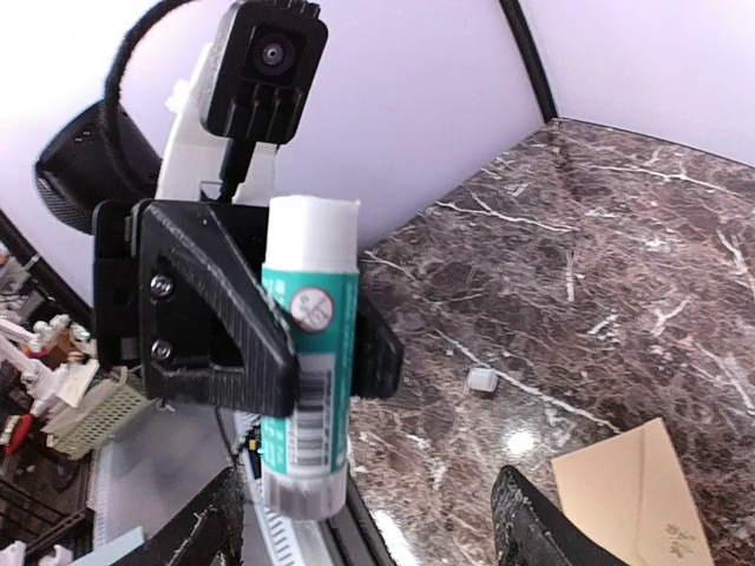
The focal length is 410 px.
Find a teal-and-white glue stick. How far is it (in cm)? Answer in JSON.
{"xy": [310, 274], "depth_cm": 8.6}
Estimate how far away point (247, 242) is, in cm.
14.5
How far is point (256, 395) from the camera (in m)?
0.082
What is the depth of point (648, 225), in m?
0.443
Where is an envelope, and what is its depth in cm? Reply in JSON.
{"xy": [625, 494], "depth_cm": 25.7}
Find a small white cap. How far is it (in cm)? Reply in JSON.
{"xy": [310, 229], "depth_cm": 8.6}
